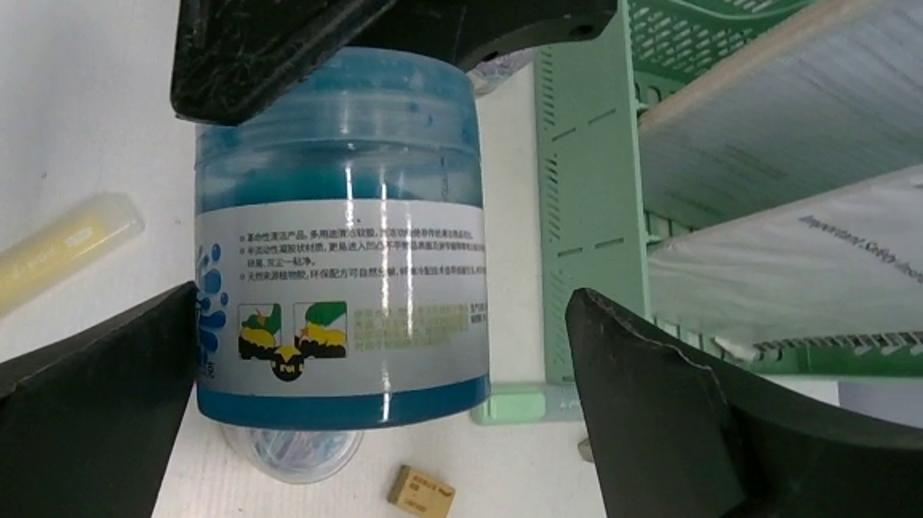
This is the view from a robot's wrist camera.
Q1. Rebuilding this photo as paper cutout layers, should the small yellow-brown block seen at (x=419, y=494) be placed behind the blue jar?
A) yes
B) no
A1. A) yes

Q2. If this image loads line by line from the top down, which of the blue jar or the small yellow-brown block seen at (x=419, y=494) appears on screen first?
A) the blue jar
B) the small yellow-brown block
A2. A) the blue jar

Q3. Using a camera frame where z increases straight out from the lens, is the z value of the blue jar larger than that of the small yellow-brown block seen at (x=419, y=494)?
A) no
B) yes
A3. A) no

